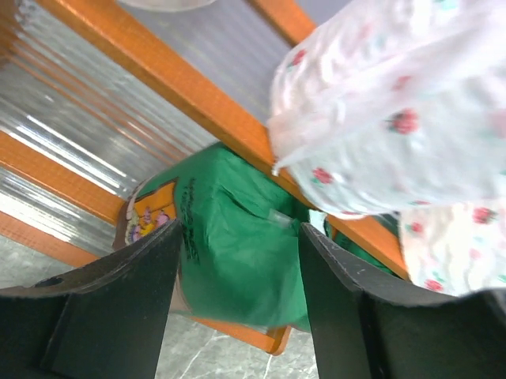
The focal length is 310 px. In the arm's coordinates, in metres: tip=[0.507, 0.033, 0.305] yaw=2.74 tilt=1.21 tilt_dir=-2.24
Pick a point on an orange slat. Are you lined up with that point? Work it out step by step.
Orange slat: pixel (100, 21)
Where the gripper would land if lowered straight down: (234, 229)
Gap right in the image ≈ -0.074 m
Gap up in the image ≈ 0.074 m
Image right, in the arm's axes = (cos(yaw), sin(yaw)) = (cos(2.74), sin(2.74)) = (-0.920, 0.391)
Image up, in the arm's axes = (-sin(yaw), cos(yaw)) = (-0.391, -0.920)
Move = gap right * image right + gap up * image up = -0.074 * (-0.920, 0.391) + 0.074 * (-0.391, -0.920) = (0.039, -0.097) m
Target = tip + move = (0.507, 0.033) + (0.039, -0.097) = (0.546, -0.064) m
Distance to move = sqrt(0.039^2 + (-0.097)^2) = 0.105 m
Lined up (within 0.02 m)? 0.105 >= 0.02, so no
